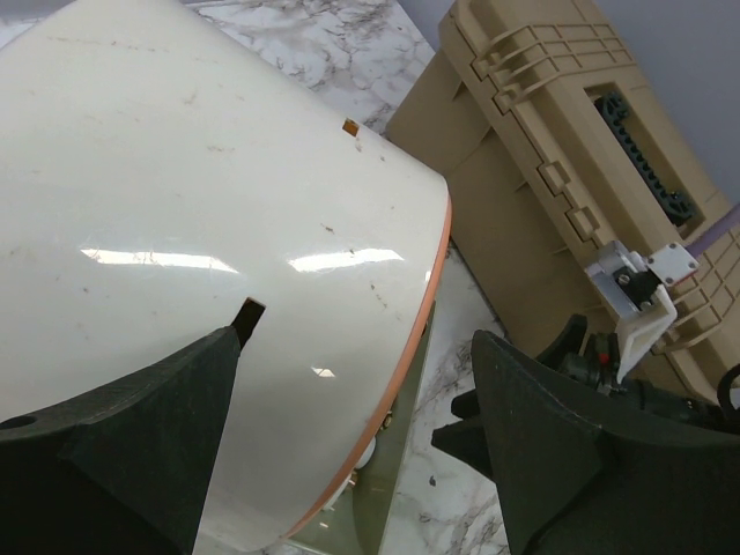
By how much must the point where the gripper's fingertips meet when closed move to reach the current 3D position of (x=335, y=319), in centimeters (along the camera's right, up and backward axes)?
(-0.7, 0.6, -1.4)

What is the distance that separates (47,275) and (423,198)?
0.143 m

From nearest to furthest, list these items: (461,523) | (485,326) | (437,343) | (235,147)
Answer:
(235,147) < (461,523) < (437,343) < (485,326)

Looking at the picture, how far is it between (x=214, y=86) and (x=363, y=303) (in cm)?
10.3

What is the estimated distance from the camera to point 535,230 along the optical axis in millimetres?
466

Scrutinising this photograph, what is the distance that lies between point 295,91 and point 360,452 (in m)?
0.157

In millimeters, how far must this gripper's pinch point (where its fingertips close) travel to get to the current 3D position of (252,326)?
34

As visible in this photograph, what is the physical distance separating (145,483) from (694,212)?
524 millimetres

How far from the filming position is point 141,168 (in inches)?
5.86

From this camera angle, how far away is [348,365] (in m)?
0.164

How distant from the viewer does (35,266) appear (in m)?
0.130

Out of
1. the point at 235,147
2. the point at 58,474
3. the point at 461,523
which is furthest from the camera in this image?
the point at 461,523

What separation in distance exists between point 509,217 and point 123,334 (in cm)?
42.2

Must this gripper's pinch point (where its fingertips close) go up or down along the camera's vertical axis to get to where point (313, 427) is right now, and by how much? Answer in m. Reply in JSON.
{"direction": "down", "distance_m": 0.032}

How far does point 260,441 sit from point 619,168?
0.388 metres

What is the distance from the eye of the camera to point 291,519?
6.90 inches

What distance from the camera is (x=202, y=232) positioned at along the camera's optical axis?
0.151 meters

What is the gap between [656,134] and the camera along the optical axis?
471mm

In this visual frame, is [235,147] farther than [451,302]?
No

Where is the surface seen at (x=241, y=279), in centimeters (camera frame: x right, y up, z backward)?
(-4.5, 0.1, -15.2)

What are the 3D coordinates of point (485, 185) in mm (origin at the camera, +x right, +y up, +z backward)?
(121, 106, -494)

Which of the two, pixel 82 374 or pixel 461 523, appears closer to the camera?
pixel 82 374

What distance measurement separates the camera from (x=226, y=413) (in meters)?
0.137

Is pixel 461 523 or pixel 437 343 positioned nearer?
pixel 461 523

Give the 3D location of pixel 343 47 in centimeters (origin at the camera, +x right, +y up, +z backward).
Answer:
(-4.1, 32.1, -61.5)

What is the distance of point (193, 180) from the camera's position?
0.155 meters

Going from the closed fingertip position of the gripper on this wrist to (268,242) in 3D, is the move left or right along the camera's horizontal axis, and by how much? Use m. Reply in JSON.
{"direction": "left", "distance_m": 0.029}
